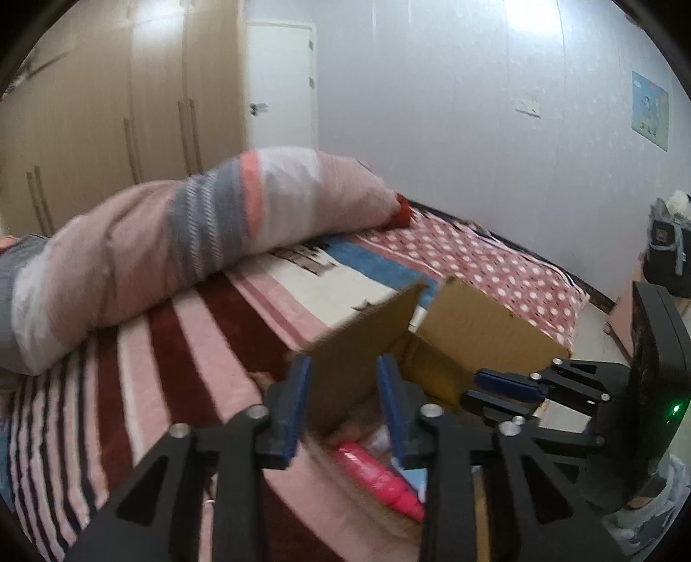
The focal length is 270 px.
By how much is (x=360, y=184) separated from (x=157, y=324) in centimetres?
54.0

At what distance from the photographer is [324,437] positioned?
0.830 feet

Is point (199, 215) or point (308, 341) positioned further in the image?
point (199, 215)

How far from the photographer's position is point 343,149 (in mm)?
2455

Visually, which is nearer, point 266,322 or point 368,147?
point 266,322

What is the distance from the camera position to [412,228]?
0.68 meters

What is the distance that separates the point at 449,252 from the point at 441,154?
1550 mm

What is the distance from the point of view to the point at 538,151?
112.9 cm

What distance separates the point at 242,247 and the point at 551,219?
69.35 inches

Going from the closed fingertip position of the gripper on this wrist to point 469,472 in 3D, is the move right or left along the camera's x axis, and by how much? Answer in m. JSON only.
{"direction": "right", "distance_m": 0.032}

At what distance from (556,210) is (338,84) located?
88.51 inches

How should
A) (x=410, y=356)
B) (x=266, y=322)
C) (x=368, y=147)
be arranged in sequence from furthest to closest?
(x=368, y=147) > (x=266, y=322) > (x=410, y=356)

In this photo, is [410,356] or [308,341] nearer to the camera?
[410,356]

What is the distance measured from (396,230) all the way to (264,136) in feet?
7.64

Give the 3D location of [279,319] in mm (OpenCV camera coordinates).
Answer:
(-106, 45, 422)

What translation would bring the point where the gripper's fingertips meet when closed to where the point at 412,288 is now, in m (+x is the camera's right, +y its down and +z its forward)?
(0.054, -0.037, 0.072)

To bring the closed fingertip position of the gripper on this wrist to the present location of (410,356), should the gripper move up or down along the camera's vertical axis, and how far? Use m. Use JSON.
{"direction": "down", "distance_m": 0.034}

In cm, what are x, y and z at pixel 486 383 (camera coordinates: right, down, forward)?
(10.8, 6.9, 17.2)

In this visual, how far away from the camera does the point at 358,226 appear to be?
645mm

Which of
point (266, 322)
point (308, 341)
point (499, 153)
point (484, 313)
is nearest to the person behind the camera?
point (484, 313)

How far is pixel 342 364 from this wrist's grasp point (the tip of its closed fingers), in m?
0.06

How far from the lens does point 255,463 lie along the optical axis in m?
0.06

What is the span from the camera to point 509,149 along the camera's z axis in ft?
4.20

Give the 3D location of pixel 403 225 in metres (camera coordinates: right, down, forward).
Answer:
(0.157, -0.176, 0.676)

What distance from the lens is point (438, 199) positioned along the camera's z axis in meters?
1.93

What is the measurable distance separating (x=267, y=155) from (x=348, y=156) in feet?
7.39

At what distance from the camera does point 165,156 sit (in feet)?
4.46
